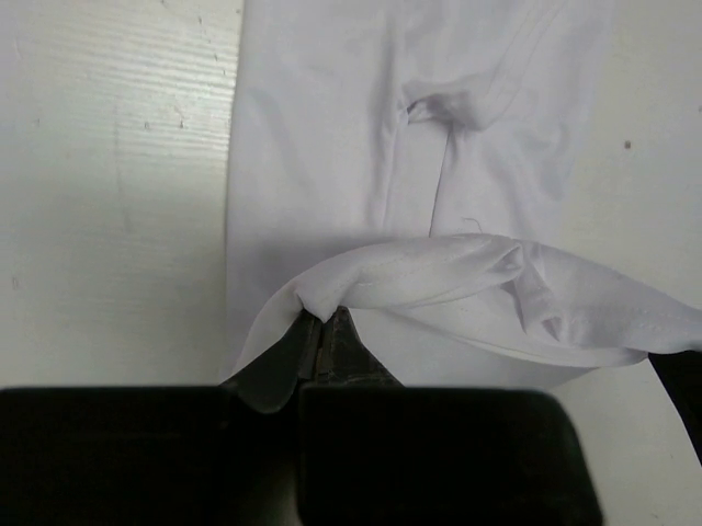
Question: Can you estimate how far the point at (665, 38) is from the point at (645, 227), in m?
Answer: Roughly 0.137 metres in a straight line.

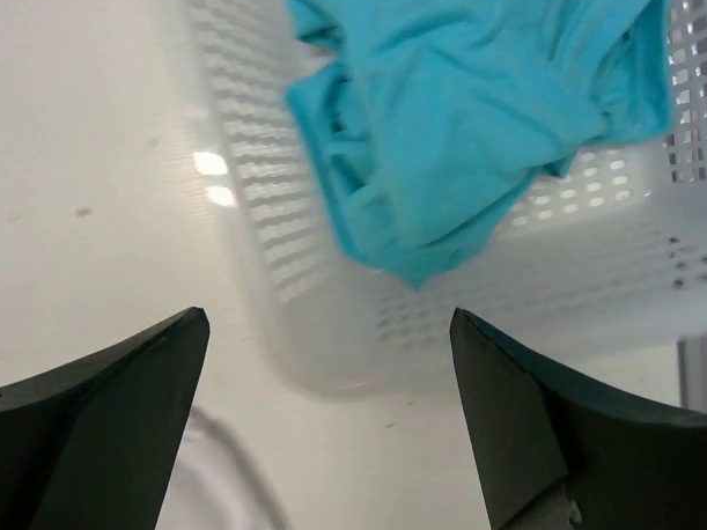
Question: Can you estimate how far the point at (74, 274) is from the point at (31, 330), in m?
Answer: Roughly 0.061 metres in a straight line.

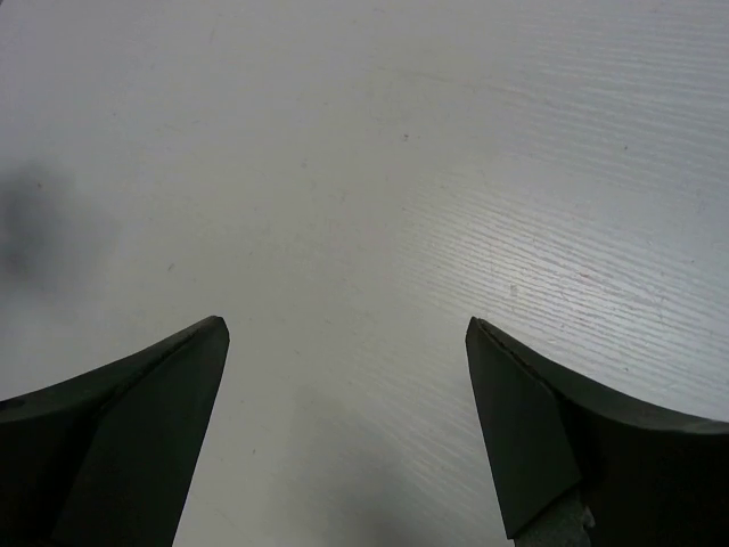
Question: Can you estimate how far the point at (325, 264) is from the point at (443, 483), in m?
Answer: Roughly 0.135 metres in a straight line.

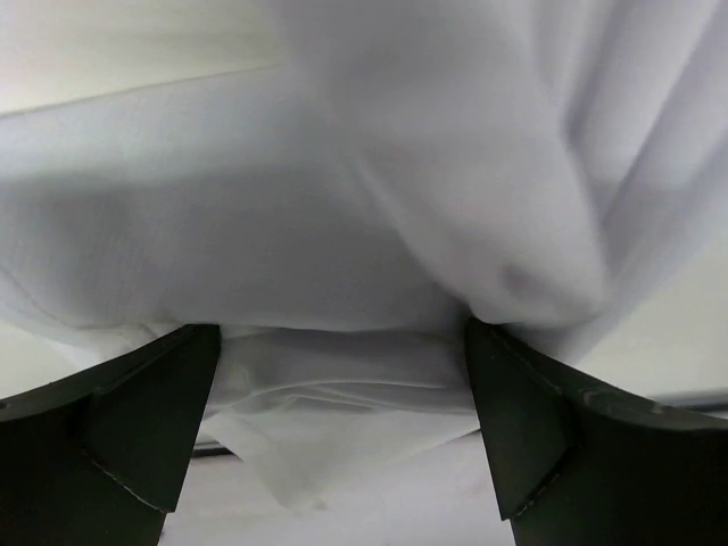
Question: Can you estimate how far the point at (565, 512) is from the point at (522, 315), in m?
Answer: Roughly 0.064 metres in a straight line.

